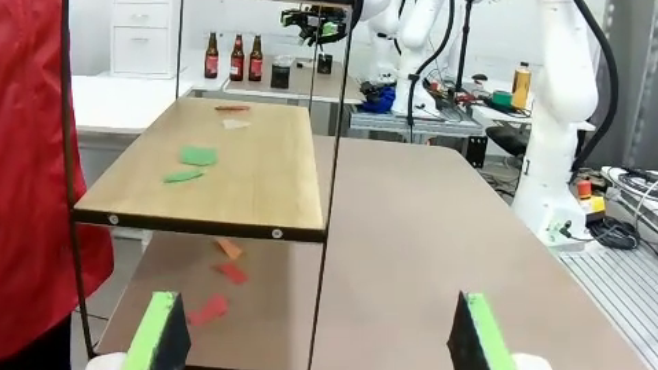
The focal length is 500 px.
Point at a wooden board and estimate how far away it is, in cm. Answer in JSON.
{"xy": [258, 194], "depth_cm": 43.0}
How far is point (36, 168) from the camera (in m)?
0.56
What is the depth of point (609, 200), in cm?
124.5
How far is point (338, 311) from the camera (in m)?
0.54
